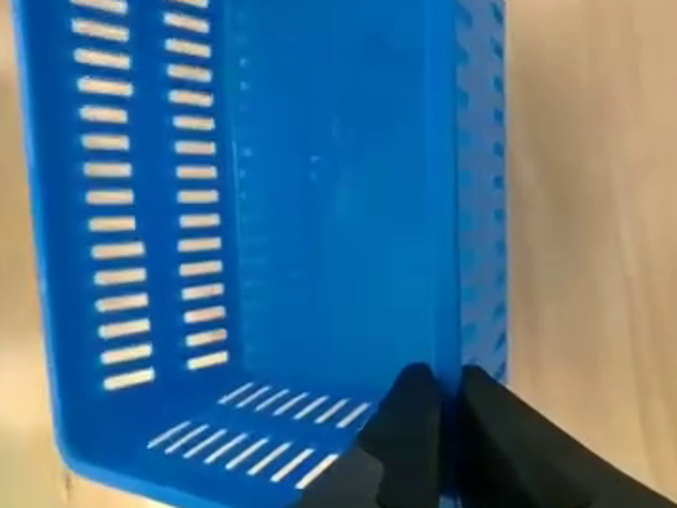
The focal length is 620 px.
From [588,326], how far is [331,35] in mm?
110

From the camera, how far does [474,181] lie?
109 mm

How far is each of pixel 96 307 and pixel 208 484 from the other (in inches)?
2.30

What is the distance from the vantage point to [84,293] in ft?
0.546

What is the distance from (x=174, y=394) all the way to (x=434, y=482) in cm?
13.0

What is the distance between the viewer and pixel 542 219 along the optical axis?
0.184m

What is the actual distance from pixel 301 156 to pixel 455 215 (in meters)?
0.089

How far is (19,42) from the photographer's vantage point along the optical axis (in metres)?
0.156

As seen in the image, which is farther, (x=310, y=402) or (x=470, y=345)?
(x=310, y=402)

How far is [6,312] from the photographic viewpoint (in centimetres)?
28.7

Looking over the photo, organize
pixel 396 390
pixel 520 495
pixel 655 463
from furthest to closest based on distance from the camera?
pixel 655 463, pixel 396 390, pixel 520 495

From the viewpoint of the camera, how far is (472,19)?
0.107m

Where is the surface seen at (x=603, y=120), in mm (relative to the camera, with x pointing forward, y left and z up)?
(179, -79, 40)

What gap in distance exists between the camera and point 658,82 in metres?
0.172

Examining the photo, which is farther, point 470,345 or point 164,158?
point 164,158

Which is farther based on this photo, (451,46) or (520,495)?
(451,46)

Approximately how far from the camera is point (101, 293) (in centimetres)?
17.0

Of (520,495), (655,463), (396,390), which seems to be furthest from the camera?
(655,463)

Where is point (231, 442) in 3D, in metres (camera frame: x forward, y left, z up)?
(0.158, 0.027, -0.048)

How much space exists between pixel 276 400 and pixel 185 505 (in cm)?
4.5

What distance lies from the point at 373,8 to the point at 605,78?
0.073 meters

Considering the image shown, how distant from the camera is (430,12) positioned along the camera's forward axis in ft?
0.314

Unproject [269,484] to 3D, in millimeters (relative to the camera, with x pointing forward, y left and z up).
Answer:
(137, 15, -52)
